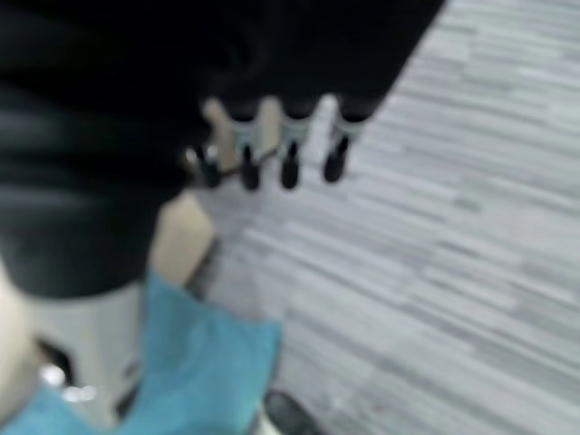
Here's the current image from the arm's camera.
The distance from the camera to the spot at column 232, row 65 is 5.8 centimetres.
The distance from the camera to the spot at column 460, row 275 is 59.8 centimetres.
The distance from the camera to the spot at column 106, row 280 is 7.8 centimetres.
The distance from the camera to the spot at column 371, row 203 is 72.1 centimetres.
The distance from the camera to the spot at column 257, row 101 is 10.0 centimetres.
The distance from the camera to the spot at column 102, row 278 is 7.7 centimetres.
